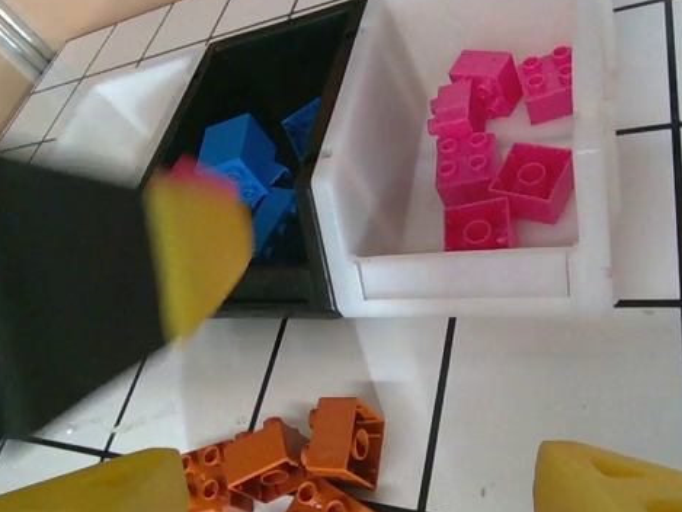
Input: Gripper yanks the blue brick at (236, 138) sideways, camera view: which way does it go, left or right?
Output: right
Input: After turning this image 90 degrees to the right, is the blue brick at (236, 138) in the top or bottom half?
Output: top
